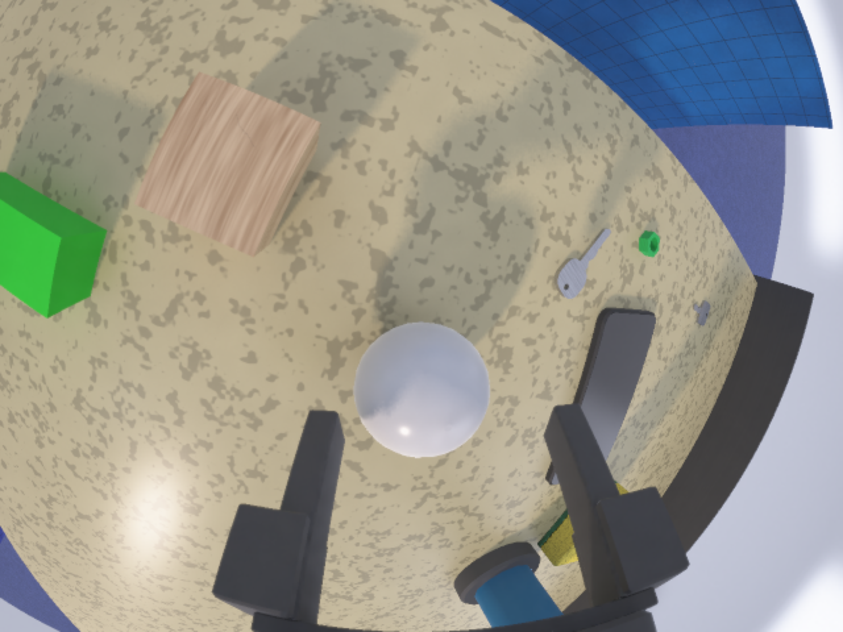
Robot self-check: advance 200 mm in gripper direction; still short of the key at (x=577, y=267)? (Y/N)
N
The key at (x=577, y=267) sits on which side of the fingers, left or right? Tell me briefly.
Measured against the claw, the key at (x=577, y=267) lies right.
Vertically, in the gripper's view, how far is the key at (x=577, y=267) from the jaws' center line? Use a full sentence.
In the eye-in-hand camera, the up/down gap between the gripper's aim and the key at (x=577, y=267) is 32 mm up.
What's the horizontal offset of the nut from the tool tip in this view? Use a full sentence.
The horizontal offset in the image from the tool tip to the nut is 146 mm to the right.
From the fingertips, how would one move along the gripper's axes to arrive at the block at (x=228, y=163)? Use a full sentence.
Expressed in the hand's own frame, the displacement to the block at (x=228, y=163) is 65 mm to the left, 97 mm up and 6 mm forward.
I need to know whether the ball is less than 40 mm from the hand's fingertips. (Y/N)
Y
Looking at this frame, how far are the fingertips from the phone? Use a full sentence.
From the end effector fingertips to the phone it is 156 mm.
